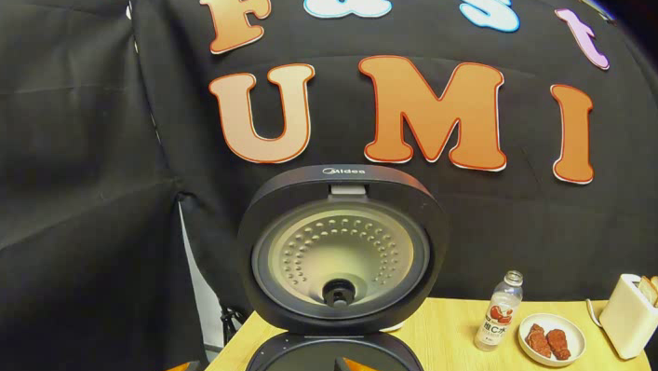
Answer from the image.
* **point x=444, y=242-to-point x=154, y=329 depth gap:** 0.511 m.
* **nearer to lens (point x=241, y=168 / point x=77, y=309):** Point x=77, y=309.
* **measured distance point x=444, y=242 to point x=234, y=323:** 1.195 m.
* **point x=186, y=240 depth from viewpoint:** 1.048 m.
* **point x=178, y=248 depth (from camera):** 0.996 m.
